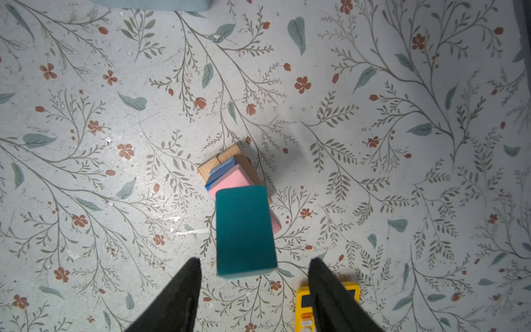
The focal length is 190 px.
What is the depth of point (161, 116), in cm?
19.5
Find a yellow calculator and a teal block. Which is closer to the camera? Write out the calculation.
Yellow calculator: pixel (303, 305), depth ≈ 24.6 cm
Teal block: pixel (244, 242), depth ≈ 9.5 cm
Comparison: 9.5 < 24.6
Closer to the camera: teal block
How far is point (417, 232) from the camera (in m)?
0.256
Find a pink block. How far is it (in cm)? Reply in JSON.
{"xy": [235, 179], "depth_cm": 13.9}
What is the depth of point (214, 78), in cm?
19.1
